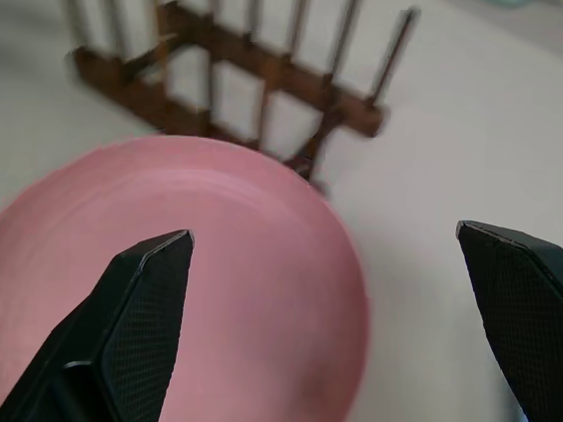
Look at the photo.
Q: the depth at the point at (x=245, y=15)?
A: In camera coordinates, the point at (x=245, y=15) has a depth of 39.0cm.
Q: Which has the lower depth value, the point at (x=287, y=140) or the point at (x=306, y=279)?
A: Of the point at (x=287, y=140) and the point at (x=306, y=279), the one in front from the camera's view is the point at (x=306, y=279).
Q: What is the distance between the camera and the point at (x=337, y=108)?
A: From the lens, the point at (x=337, y=108) is about 30.7cm away.
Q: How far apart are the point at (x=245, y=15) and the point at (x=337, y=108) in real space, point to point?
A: Taking depth into account, the point at (x=245, y=15) and the point at (x=337, y=108) are 16.0cm apart.
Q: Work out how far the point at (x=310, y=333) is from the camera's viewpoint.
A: The picture puts the point at (x=310, y=333) at a depth of 22.1cm.
